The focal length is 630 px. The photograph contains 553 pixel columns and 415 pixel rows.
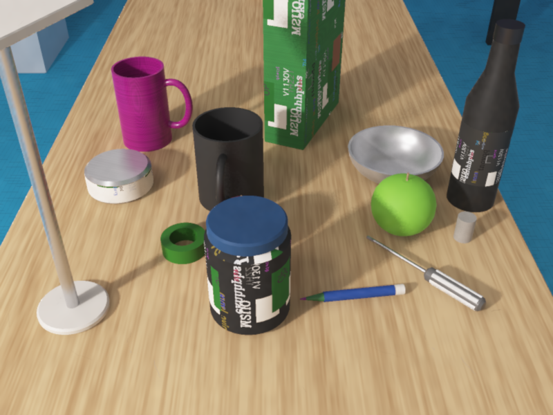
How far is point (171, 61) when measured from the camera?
1.15 m

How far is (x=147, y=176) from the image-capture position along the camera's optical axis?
0.80 m

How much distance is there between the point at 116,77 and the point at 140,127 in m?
0.08

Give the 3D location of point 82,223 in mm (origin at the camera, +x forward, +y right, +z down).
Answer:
(767, -237, 20)

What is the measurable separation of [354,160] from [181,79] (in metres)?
0.42

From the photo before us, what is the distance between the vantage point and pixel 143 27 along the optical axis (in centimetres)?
127.6

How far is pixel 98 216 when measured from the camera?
77.8 cm

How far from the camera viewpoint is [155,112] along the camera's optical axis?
86.8 cm

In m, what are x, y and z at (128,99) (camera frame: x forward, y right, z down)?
(0.849, -0.200, -0.146)

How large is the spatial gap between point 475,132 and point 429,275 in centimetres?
18.0

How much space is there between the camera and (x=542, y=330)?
0.63 metres

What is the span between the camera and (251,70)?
1.11m

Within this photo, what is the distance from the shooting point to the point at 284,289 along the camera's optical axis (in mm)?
607

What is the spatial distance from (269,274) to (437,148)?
373mm

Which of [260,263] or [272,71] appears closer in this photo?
[260,263]

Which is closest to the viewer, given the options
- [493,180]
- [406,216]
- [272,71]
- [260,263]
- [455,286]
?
[260,263]

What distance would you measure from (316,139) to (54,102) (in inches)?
78.73

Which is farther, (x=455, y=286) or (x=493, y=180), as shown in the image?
(x=493, y=180)

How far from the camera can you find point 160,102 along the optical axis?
86.7cm

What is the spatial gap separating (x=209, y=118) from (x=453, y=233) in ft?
1.08

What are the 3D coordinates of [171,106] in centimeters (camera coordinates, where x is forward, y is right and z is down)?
(100.6, -16.9, -16.1)

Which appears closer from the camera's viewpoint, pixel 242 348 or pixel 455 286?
pixel 242 348

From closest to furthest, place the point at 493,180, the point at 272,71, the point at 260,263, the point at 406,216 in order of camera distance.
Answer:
the point at 260,263 → the point at 406,216 → the point at 493,180 → the point at 272,71
